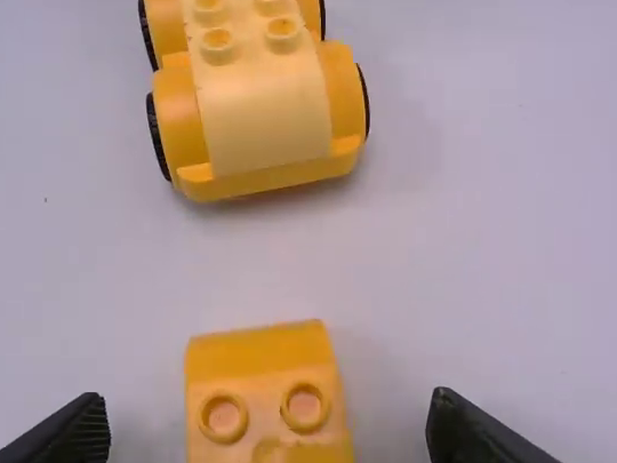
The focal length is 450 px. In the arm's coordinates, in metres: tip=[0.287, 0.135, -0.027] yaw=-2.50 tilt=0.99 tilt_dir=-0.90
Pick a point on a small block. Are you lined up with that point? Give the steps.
Small block: pixel (266, 418)
Where the gripper would land if lowered vertically: (266, 415)
Gap right in the picture ≈ 0.000 m
Gap up in the picture ≈ -0.003 m
Picture right, in the arm's axes = (cos(yaw), sin(yaw)) = (cos(-2.50), sin(-2.50)) = (-0.801, -0.598)
Picture up, in the arm's axes = (-sin(yaw), cos(yaw)) = (0.598, -0.801)
Move = gap right * picture right + gap up * picture up = 0.000 * (-0.801, -0.598) + (-0.003) * (0.598, -0.801) = (-0.002, 0.002) m
New position = tip + move = (0.287, 0.135) + (-0.002, 0.002) = (0.285, 0.137) m
Distance to move = sqrt((-0.002)^2 + 0.002^2) = 0.003 m
Lined up (within 0.02 m)? 0.003 < 0.02, so yes
